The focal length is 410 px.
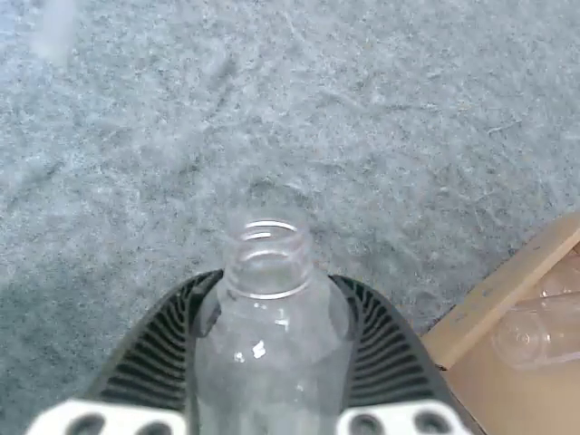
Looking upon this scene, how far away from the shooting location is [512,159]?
285 millimetres

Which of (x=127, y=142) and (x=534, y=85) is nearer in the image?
(x=127, y=142)

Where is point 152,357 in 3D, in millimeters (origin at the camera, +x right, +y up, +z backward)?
(-33, -31, -92)

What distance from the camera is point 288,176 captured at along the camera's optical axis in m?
0.254

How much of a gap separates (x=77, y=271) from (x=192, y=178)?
8.0cm

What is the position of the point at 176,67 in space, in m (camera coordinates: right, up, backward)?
(-0.079, 0.098, -0.265)

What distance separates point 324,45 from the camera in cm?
29.0

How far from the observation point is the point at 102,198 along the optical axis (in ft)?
0.766

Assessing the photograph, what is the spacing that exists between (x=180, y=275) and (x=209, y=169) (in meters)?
0.066

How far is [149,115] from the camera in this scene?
0.252 meters

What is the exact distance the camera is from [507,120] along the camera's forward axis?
0.295m

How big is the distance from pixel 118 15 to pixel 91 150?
0.325 ft

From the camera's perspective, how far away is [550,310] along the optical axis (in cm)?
25.8

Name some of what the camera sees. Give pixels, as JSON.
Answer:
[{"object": "open bottle", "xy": [269, 354]}]

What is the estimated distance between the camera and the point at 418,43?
303mm

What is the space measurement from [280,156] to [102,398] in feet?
0.640

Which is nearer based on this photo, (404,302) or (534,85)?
(404,302)
